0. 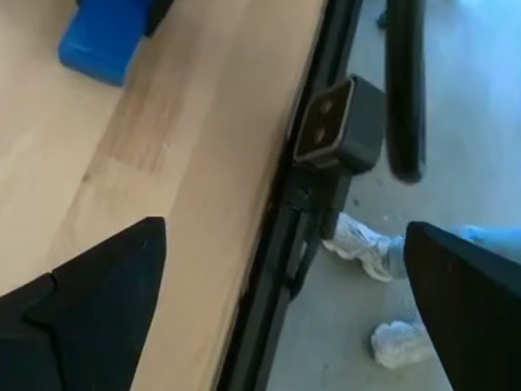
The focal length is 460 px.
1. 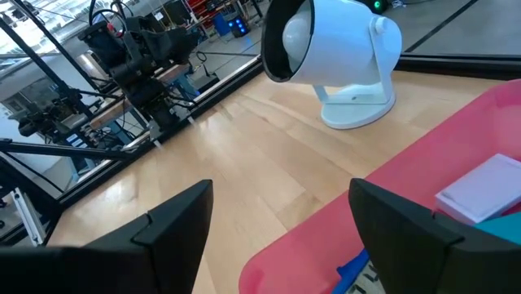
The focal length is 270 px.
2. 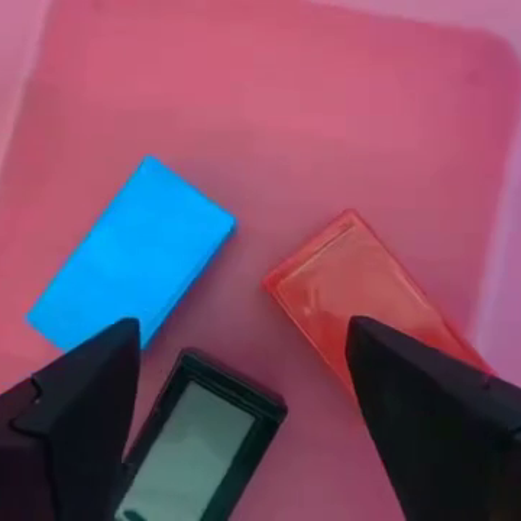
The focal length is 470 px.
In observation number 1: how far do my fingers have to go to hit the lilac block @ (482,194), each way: 15.2 cm right / 4.4 cm down / 7.2 cm forward.
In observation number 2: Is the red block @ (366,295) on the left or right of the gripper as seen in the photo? Right.
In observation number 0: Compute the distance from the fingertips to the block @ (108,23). 17.6 cm.
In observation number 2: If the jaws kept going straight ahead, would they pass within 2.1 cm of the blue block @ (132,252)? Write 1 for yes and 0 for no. 0
